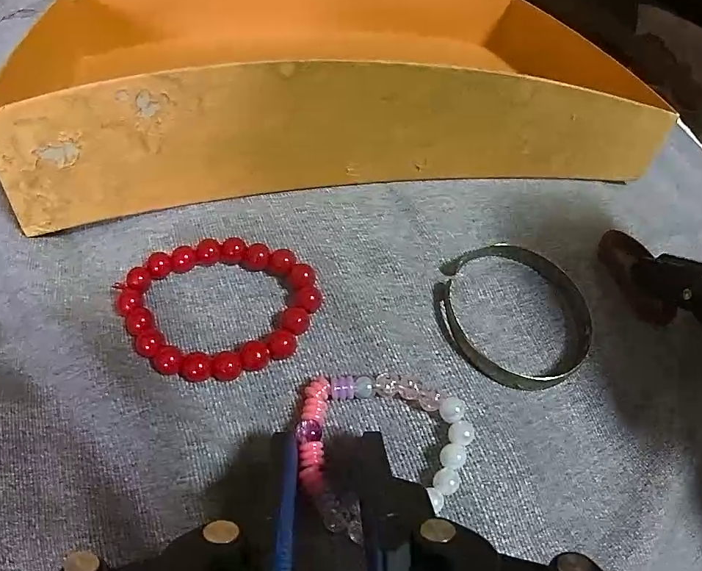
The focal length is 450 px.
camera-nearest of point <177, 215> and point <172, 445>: point <172, 445>
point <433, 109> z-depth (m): 0.176
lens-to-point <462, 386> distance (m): 0.144
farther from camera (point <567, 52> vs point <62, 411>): point <567, 52>
